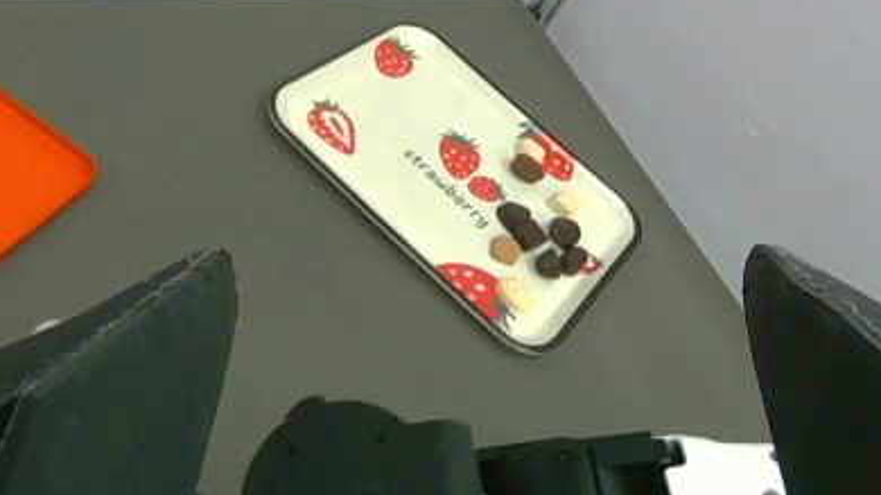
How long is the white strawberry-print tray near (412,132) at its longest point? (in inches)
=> Roughly 13.9 in.
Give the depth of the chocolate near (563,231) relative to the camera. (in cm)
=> Roughly 88.2 cm.
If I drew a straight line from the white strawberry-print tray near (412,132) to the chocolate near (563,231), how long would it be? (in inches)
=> Roughly 7.2 in.
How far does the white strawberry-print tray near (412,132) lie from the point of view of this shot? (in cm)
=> Roughly 89.3 cm.
